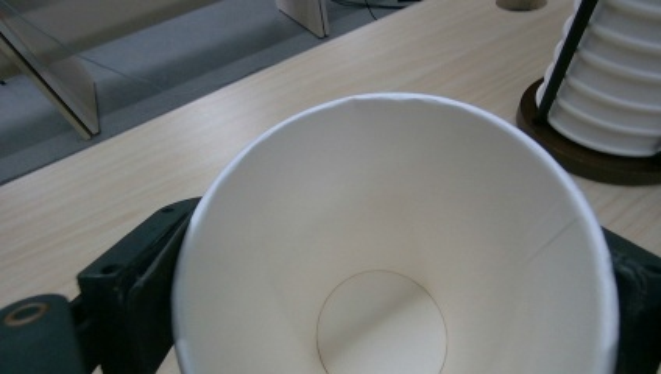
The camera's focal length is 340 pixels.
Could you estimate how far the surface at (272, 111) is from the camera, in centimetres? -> 29.1 centimetres.
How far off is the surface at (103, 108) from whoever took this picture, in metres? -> 1.442 metres.
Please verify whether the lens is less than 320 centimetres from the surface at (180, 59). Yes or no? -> Yes.
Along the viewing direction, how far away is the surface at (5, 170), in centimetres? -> 126.8 centimetres.
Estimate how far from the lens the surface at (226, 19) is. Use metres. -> 1.811 metres.
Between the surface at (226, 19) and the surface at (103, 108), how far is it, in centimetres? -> 79.2 centimetres.
